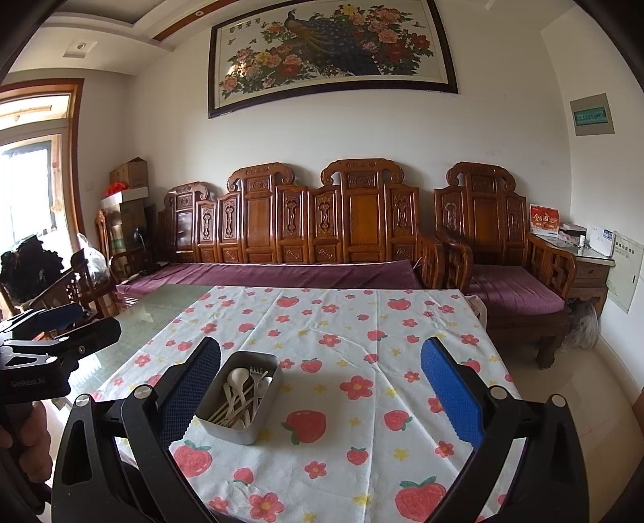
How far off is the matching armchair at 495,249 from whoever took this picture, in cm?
In camera coordinates, the matching armchair at 495,249 has a depth of 129 centimeters.

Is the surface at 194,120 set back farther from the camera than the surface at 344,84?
yes

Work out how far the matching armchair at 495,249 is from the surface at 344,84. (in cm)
The straight-line distance between the matching armchair at 495,249 and the surface at 344,84 is 144 centimeters.

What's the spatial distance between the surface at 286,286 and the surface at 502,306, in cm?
The vector from the surface at 286,286 to the surface at 502,306 has a length of 103 centimeters.

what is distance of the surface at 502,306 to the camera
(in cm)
The camera's distance to the surface at 502,306 comes out to 85 centimeters.

